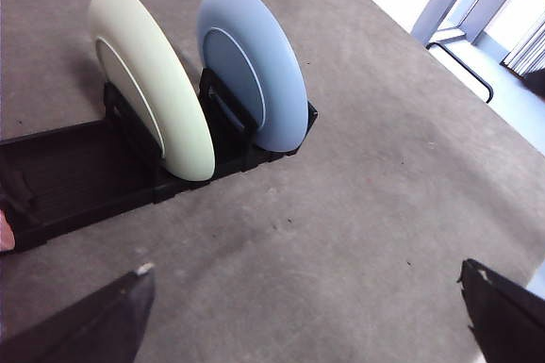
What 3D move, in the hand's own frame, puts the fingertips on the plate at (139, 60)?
Measured from the fingertips in the gripper's own frame, the plate at (139, 60) lies 13.2 cm left, 3.5 cm up and 23.6 cm forward.

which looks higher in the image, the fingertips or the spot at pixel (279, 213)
The spot at pixel (279, 213) is higher in the image.

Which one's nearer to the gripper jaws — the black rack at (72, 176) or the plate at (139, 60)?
Between the black rack at (72, 176) and the plate at (139, 60), my fingertips are closest to the plate.

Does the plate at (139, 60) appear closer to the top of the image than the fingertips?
Yes.

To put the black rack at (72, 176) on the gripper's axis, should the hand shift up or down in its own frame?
For pointing at the black rack at (72, 176), the required vertical shift in the gripper frame is down.

